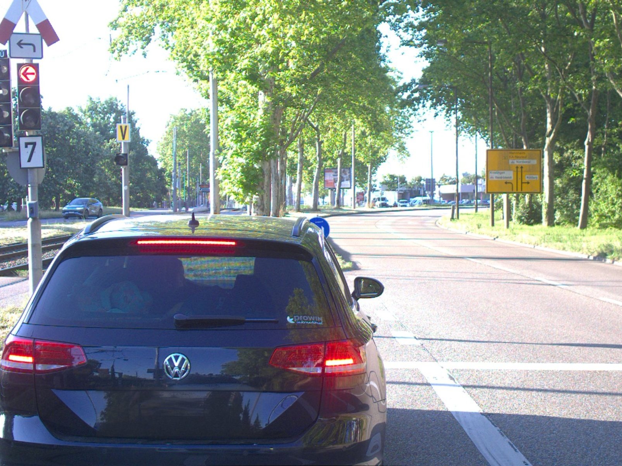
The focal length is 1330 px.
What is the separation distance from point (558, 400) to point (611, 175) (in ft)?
223

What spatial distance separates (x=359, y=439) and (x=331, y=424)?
153 millimetres

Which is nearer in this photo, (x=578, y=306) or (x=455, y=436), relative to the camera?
(x=455, y=436)

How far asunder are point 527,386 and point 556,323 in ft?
20.5

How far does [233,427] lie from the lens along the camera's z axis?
17.8 ft

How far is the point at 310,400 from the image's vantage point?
17.8 ft

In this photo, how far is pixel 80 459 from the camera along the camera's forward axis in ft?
17.5

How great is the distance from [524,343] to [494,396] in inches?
167

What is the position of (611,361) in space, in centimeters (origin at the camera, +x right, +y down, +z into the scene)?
(294, 125, 1309)

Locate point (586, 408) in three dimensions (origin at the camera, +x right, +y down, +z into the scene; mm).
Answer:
(2072, 1313, 10059)

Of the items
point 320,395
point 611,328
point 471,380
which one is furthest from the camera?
point 611,328

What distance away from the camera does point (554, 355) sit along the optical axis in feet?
44.2

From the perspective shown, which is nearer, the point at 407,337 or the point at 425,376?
the point at 425,376

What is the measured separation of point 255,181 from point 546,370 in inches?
1153

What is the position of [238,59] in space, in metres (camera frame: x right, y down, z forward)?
(-2.30, -5.47, 42.13)

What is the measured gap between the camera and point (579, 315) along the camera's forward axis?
18.8 meters

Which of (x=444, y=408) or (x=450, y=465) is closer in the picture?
(x=450, y=465)

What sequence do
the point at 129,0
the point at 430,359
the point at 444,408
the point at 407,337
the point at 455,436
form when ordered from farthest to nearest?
the point at 129,0 > the point at 407,337 > the point at 430,359 > the point at 444,408 > the point at 455,436

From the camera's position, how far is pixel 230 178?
41.5 metres

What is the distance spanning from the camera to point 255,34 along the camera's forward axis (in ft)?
139

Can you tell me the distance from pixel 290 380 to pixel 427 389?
18.8ft

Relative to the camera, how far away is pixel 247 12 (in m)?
37.7

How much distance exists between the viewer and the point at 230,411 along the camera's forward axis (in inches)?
213
